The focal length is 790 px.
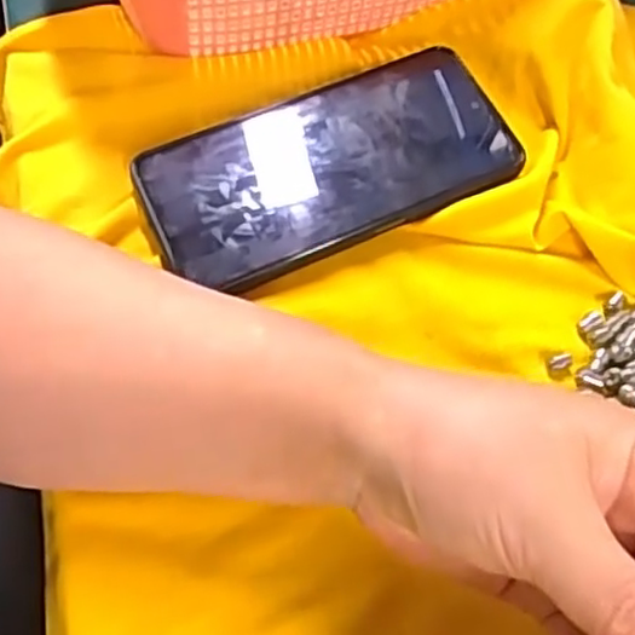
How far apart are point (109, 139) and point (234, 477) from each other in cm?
18.7

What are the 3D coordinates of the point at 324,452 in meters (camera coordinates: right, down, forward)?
(0.002, 0.038, 0.236)

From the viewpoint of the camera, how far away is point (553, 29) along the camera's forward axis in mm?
355

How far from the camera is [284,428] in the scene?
23.4 cm

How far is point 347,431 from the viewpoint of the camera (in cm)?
22.7

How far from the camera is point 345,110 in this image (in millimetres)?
351

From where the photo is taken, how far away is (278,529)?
282 millimetres

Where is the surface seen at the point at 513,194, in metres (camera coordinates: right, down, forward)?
(0.085, -0.055, 0.339)

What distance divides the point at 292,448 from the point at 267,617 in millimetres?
68

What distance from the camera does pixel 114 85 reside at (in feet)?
1.207

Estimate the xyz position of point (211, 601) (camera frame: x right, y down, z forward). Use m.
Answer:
(-0.035, 0.092, 0.272)

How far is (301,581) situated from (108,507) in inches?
2.83

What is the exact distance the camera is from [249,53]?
373mm

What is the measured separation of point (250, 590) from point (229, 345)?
8.7 centimetres

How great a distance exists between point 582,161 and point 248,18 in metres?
0.166

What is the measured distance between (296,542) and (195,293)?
0.093m

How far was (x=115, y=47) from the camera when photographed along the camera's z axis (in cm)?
38.1

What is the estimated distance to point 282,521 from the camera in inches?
11.17
